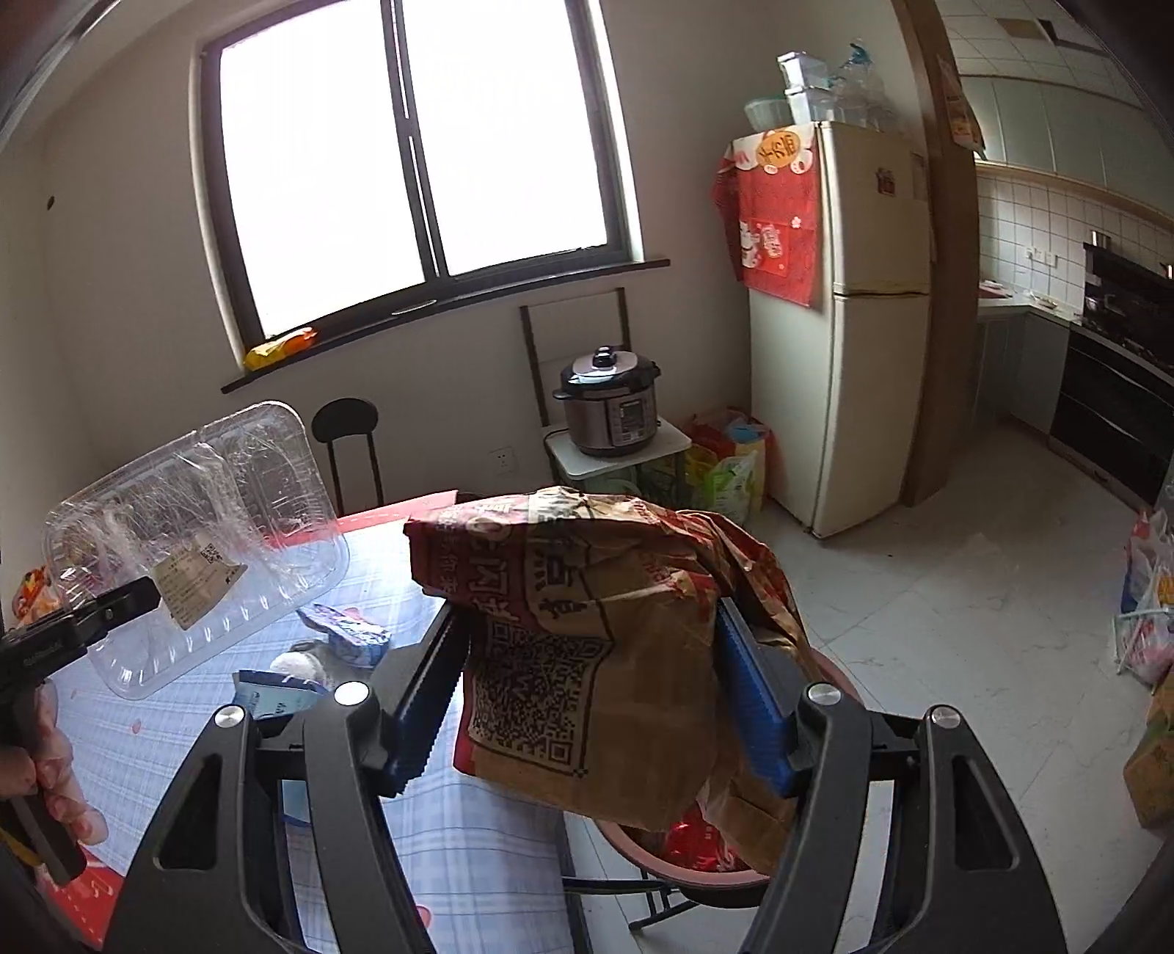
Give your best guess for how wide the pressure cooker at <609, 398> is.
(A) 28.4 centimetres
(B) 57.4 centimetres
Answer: (A)
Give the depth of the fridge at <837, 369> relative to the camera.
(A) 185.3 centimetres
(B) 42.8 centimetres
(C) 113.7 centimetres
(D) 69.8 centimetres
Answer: (C)
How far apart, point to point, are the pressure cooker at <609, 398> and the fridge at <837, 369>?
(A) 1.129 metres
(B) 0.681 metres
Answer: (B)
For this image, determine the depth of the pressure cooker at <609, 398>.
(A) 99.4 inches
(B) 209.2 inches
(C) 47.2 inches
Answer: (C)
